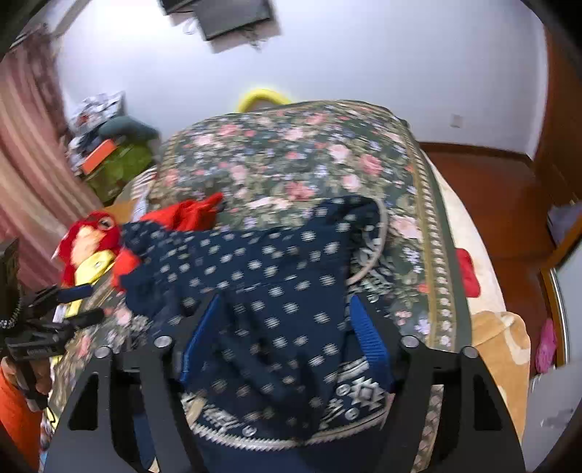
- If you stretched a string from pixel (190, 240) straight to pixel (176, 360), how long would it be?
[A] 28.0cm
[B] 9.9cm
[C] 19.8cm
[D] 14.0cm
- [A]
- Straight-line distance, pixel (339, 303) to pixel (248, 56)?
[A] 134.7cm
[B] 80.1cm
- [A]
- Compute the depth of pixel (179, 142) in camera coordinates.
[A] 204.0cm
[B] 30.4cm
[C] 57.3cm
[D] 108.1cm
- [C]
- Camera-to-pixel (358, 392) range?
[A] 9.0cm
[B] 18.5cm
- [B]
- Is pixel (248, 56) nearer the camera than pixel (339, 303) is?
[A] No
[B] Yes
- [A]
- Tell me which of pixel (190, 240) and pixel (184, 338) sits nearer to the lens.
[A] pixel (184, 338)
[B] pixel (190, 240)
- [A]
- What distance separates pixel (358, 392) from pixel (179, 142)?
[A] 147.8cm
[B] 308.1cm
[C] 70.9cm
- [C]
